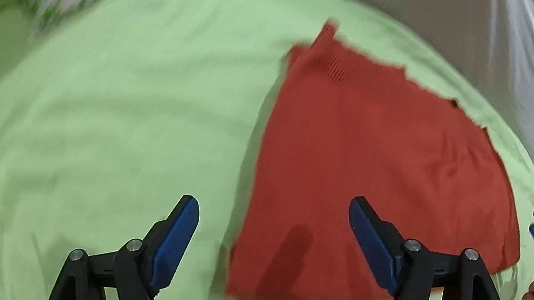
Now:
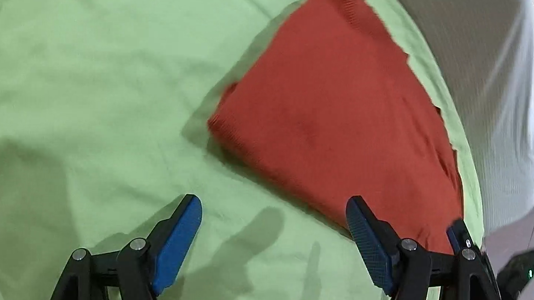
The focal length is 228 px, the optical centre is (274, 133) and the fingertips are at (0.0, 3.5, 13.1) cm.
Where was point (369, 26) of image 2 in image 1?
[359, 75]
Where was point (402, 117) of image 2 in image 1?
[415, 137]
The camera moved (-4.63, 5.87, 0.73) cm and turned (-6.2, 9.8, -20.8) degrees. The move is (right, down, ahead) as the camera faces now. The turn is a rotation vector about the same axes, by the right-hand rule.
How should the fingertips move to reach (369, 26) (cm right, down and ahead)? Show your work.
In image 1: (359, 75)
Lens distortion: too large to triangulate
Depth by eye ~ 22.4 cm
Right of the camera ~ 10.9 cm
Down from the camera ~ -12.3 cm
Offset = (right, down, depth) - fingertips = (10.9, -12.3, 22.4) - (0.0, 3.5, 13.1) = (10.9, -15.8, 9.3) cm
Is that point where the fingertips would close? no
